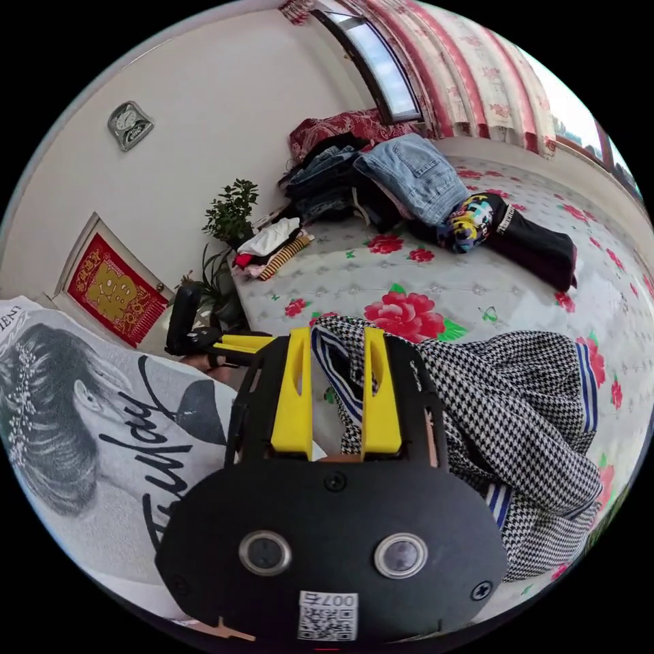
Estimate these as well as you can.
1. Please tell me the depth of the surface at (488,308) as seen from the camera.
385 mm
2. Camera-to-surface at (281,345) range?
101 mm
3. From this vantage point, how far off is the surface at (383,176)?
504 mm
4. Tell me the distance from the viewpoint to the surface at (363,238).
808 mm
